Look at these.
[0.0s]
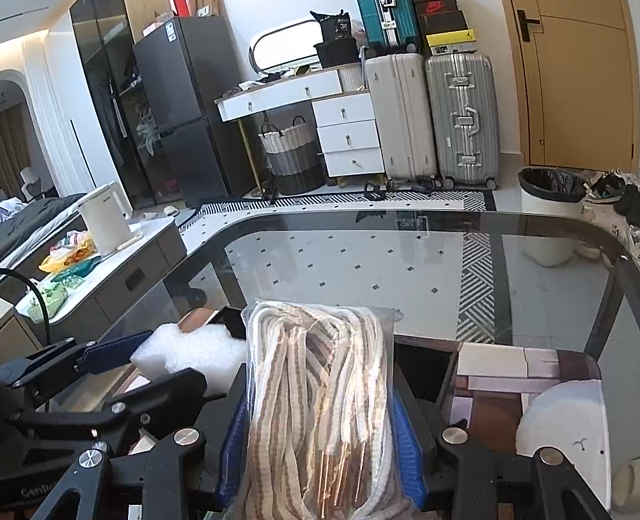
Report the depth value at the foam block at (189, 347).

17.5 centimetres

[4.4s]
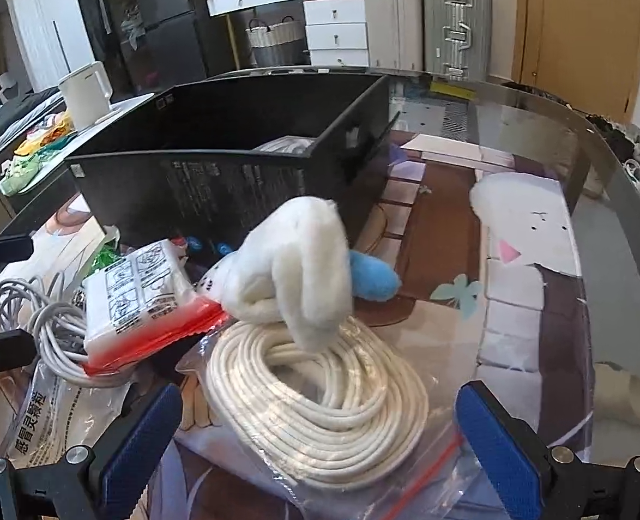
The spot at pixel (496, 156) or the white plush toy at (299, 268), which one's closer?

the white plush toy at (299, 268)

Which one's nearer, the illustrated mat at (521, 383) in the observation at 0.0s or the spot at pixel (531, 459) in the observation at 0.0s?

the spot at pixel (531, 459) in the observation at 0.0s

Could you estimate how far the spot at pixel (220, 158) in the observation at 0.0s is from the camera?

215.4 centimetres

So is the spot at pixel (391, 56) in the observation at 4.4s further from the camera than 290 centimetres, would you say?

no

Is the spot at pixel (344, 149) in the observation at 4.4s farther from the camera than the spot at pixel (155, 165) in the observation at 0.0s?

no

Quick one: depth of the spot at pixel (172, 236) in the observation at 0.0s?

109.1 centimetres

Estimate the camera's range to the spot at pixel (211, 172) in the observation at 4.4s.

12.5 centimetres

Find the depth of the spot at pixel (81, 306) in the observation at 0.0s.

75.6 centimetres

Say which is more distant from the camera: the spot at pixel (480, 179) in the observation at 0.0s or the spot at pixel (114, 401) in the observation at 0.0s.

the spot at pixel (480, 179) in the observation at 0.0s

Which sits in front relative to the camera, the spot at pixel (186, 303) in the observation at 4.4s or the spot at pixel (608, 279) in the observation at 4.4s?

the spot at pixel (186, 303) in the observation at 4.4s

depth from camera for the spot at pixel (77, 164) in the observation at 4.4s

15.8 centimetres

